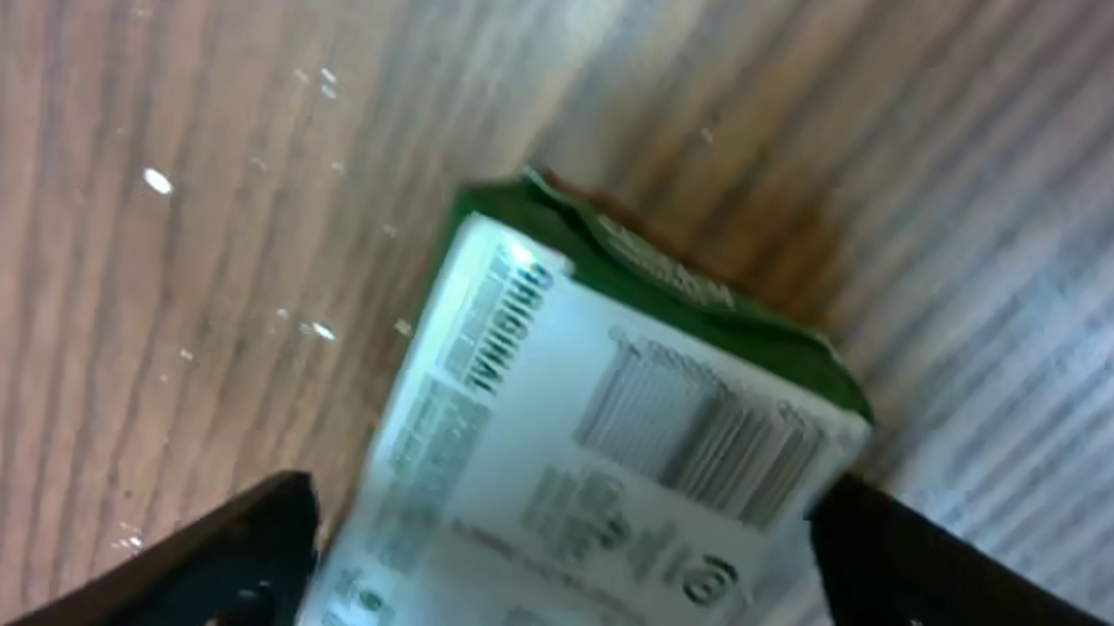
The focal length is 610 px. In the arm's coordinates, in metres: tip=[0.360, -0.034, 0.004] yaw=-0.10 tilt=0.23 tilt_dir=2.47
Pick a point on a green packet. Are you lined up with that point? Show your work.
Green packet: pixel (626, 425)
Where the gripper would land: (554, 508)
Error right in the image: about 0.012 m
Error up in the image: about 0.025 m
Image right, in the arm's axes = (cos(yaw), sin(yaw)) = (cos(-0.10), sin(-0.10)) = (0.995, -0.100)
Image up, in the arm's axes = (-sin(yaw), cos(yaw)) = (0.100, 0.995)
Move = error right * image right + error up * image up = 0.012 * (0.995, -0.100) + 0.025 * (0.100, 0.995) = (0.014, 0.024) m
New position = tip + move = (0.360, -0.034) + (0.014, 0.024) = (0.374, -0.010) m
Length of the move = sqrt(0.014^2 + 0.024^2) = 0.028 m
Lined up (within 0.02 m)? 0.028 >= 0.02, so no
